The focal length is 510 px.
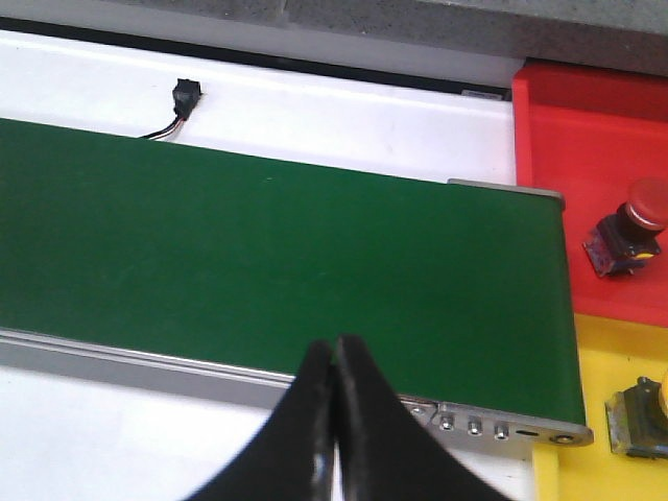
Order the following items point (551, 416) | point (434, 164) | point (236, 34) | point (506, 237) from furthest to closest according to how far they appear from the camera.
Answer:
point (236, 34) → point (434, 164) → point (506, 237) → point (551, 416)

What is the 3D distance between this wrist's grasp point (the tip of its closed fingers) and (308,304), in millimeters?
180

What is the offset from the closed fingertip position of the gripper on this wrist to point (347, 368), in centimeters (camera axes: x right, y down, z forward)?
(0.0, -0.8, -2.1)

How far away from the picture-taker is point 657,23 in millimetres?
415

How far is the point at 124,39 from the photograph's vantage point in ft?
1.723

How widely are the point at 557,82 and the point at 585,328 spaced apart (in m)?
0.237

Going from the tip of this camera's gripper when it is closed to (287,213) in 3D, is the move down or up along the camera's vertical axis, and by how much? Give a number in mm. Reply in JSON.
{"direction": "up", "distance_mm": 48}

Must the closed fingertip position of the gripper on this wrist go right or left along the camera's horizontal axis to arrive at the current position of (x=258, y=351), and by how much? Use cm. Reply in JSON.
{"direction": "left", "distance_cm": 4.2}

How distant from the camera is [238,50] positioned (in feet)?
1.691

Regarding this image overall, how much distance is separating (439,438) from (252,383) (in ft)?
0.409

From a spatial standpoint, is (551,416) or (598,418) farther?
(598,418)

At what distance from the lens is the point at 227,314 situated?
0.290m

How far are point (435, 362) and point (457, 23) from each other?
0.294 metres

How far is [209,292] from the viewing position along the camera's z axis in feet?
0.976

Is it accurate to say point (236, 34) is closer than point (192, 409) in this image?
No

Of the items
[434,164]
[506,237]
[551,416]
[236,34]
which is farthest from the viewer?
[236,34]

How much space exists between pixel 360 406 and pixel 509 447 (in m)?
0.267

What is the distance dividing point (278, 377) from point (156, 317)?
7.7 cm

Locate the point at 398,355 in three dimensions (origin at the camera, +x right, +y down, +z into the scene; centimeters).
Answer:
(3.7, 6.4, 28.1)

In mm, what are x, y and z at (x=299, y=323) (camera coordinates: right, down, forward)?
(-18, 48, 289)

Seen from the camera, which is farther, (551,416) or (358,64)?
(358,64)

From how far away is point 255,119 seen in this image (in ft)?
1.550

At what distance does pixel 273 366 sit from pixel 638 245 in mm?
264

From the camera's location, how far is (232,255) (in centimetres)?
31.1

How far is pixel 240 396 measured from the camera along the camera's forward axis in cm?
31.0

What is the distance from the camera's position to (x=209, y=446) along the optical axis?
0.317m

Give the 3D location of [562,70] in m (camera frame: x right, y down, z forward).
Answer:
(0.204, -0.148, 0.457)
